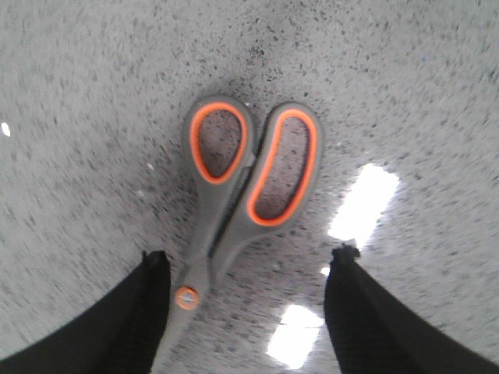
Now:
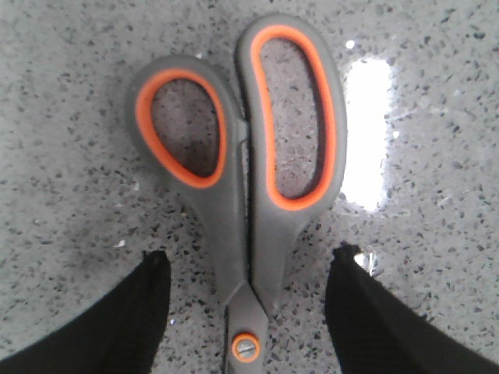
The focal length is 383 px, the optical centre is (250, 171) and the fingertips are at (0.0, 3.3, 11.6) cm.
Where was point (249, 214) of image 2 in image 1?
[228, 215]
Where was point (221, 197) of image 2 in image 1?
[217, 195]
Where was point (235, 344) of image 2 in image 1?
[181, 292]
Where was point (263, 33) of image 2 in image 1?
[291, 111]
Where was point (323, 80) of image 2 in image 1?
[313, 156]
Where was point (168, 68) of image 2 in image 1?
[225, 102]
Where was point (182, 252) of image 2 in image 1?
[175, 218]
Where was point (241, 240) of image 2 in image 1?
[216, 227]
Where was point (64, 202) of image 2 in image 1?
[118, 148]
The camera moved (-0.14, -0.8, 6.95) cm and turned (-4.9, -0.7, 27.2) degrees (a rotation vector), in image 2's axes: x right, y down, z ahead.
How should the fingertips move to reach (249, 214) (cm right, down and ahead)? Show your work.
Match in image 1: (228, 215)
Lens distortion: small
Without the rotation = (228, 215) rotated by (4.9, 0.7, -27.2) degrees = (247, 187)
Shift in y = 187 − 214 = -27 px
Pixels from centre = 187 − 171 = 16 px
Depth = (focal length × move down − pixels from centre × move ahead) ÷ shift = (383 × (-0.8) − 16 × 6.95) ÷ (-27) = (-306.4 − 111.2) ÷ (-27) = -417.6 ÷ (-27) = 15.5 cm
Right of the camera = (x − centre x) × depth ÷ focal length = (249 − 250) × 15.5 ÷ 383 = 0.0 cm
Down from the camera = (y − centre y) × depth ÷ focal length = (214 − 171) × 15.5 ÷ 383 = 1.7 cm
Offset = (right, down, depth) − fingertips = (0.0, 1.7, 15.5) − (0.0, 3.3, 11.6) = (0.0, -1.6, 3.9) cm
Between the fingers? no
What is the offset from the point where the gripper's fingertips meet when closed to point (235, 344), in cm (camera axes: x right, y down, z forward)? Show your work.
Match in image 1: (181, 292)
Lens distortion: small
Without the rotation = (181, 292) rotated by (4.9, 0.7, -27.2) degrees = (241, 274)
Shift in y = 274 − 344 = -70 px
Pixels from centre = 274 − 171 = 103 px
Depth = (focal length × move down − pixels from centre × move ahead) ÷ shift = (383 × (-0.8) − 103 × 6.95) ÷ (-70) = (-306.4 − 715.85) ÷ (-70) = -1022.25 ÷ (-70) = 14.6 cm
Right of the camera = (x − centre x) × depth ÷ focal length = (235 − 250) × 14.6 ÷ 383 = -0.6 cm
Down from the camera = (y − centre y) × depth ÷ focal length = (344 − 171) × 14.6 ÷ 383 = 6.6 cm
Offset = (right, down, depth) − fingertips = (-0.6, 6.6, 14.6) − (0.0, 3.3, 11.6) = (-0.6, 3.3, 3.0) cm
Between the fingers? no
